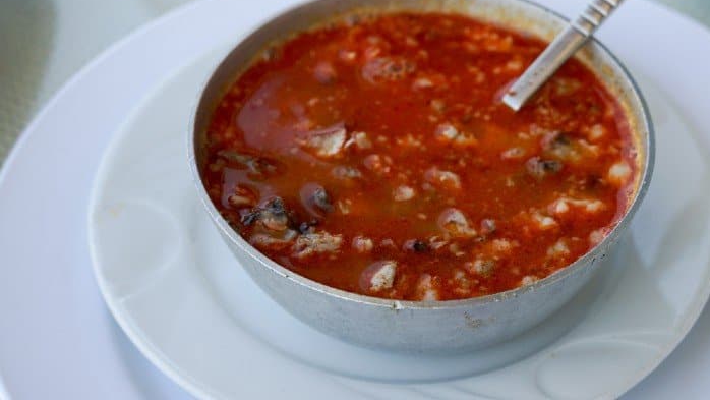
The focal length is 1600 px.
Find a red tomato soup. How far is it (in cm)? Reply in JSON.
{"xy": [417, 159], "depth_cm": 51.1}
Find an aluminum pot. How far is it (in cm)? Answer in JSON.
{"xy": [424, 316], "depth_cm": 45.3}
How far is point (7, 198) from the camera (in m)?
0.53
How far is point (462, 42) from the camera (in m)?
0.56
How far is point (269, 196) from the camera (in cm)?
49.9
